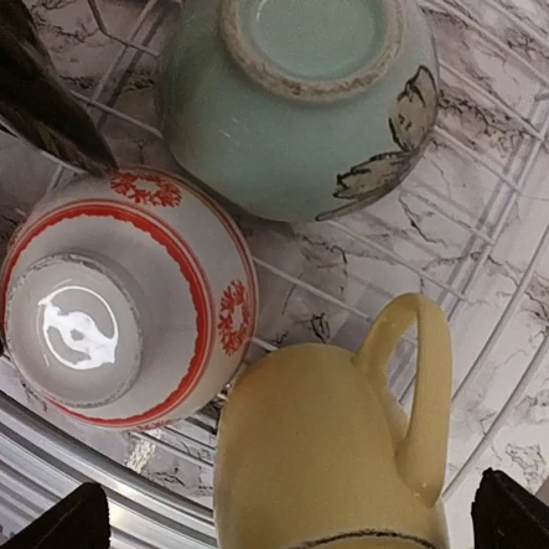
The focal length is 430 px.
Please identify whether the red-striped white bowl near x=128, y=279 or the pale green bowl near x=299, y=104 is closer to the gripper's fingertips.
The red-striped white bowl.

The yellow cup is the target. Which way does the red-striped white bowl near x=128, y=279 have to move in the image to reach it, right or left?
Right.

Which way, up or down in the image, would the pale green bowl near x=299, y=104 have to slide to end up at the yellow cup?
Down.

